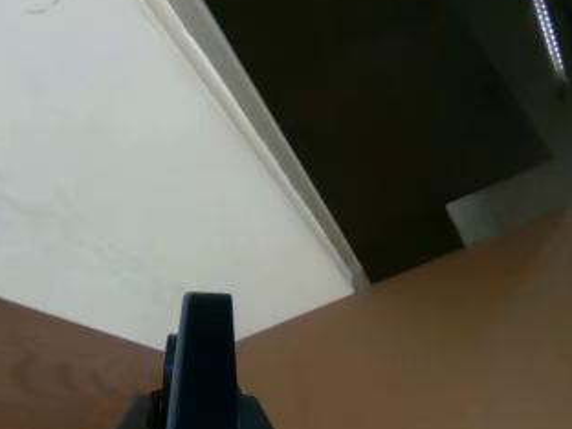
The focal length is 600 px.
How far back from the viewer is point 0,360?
0.637m

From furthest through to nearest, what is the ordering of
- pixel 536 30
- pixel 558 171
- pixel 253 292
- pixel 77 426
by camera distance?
pixel 558 171 → pixel 253 292 → pixel 77 426 → pixel 536 30

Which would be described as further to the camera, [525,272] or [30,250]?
[525,272]

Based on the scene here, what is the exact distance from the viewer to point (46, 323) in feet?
2.478

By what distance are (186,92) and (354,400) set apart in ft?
2.425

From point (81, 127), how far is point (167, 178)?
0.126m

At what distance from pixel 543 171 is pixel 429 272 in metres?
0.243

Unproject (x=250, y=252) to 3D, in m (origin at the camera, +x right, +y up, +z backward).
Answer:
(-0.051, -0.051, -0.808)

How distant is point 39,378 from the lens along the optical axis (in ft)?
2.274

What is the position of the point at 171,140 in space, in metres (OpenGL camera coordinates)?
(-0.103, 0.066, -0.523)

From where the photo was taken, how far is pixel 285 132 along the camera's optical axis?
67.1 cm

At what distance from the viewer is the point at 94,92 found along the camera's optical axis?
43.6 centimetres

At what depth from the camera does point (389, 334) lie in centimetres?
107.2

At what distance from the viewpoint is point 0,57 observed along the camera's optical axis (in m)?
0.375

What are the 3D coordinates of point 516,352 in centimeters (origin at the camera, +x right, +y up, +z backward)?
(35.8, -21.9, -100.1)

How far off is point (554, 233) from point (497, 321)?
6.82 inches

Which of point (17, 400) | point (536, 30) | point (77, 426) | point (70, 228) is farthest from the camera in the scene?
point (77, 426)

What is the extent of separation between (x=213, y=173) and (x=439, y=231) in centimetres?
55.5

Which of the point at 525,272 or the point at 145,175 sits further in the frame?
the point at 525,272

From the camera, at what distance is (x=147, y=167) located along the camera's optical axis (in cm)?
54.9

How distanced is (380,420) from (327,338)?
166 mm

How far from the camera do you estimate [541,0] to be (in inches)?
25.24
